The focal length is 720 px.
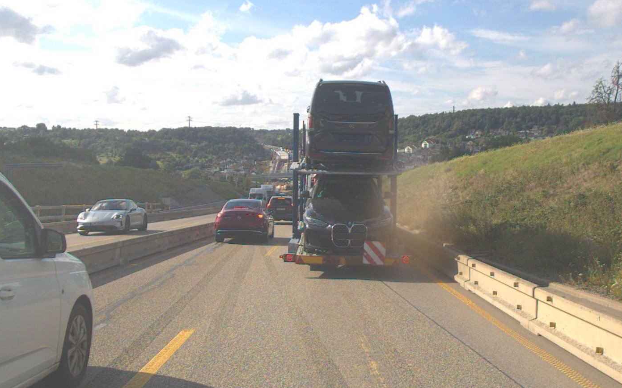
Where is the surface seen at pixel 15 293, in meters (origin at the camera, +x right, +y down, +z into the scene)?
(-1.86, 0.60, 4.61)

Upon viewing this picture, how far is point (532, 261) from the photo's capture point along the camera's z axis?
14994mm

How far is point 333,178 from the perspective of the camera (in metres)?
15.5

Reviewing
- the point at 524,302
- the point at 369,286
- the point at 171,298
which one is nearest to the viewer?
the point at 524,302

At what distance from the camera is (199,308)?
33.2ft

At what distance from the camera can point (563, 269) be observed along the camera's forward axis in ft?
46.1

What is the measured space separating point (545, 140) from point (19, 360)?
55805 millimetres

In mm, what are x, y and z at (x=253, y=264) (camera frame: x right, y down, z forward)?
(-1340, 1569, 16820)

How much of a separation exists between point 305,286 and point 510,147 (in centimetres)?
5654

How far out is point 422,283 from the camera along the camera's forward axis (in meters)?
13.0

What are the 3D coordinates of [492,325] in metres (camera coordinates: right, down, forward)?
(2.23, 1.54, 8.78)

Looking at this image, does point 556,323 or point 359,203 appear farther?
point 359,203

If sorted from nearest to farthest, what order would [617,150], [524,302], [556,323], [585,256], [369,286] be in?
[556,323]
[524,302]
[369,286]
[585,256]
[617,150]

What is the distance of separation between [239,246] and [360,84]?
10099mm

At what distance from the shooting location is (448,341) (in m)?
7.94

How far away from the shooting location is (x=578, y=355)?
7083 millimetres

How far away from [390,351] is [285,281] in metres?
6.33

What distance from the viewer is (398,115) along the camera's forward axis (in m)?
14.5

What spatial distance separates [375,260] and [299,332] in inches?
221

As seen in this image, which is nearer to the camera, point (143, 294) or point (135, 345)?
point (135, 345)

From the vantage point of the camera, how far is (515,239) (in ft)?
60.1

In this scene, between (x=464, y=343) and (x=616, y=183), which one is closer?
(x=464, y=343)

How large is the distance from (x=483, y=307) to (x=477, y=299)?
0.75 m
